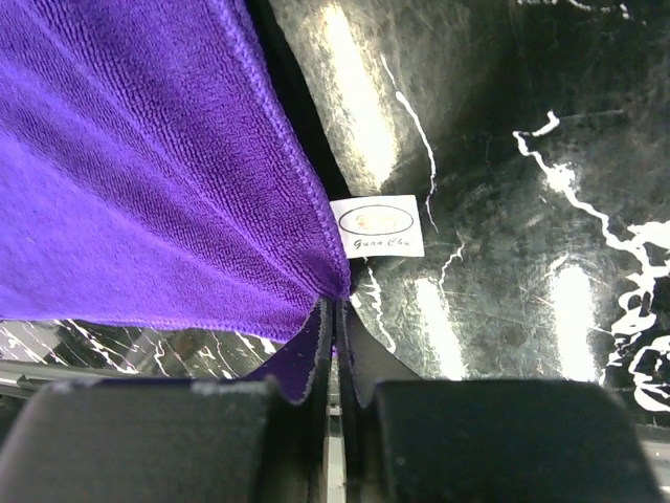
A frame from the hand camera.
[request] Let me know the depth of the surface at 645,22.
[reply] approx. 8.2 cm
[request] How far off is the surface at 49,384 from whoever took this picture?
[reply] approx. 38.6 cm
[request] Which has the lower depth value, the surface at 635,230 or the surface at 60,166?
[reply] the surface at 635,230
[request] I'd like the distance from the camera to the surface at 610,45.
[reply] approx. 8.6 cm
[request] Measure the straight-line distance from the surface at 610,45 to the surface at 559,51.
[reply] approx. 1.0 cm
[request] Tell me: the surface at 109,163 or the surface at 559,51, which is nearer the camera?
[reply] the surface at 559,51
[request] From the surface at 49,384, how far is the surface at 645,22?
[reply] approx. 48.4 cm
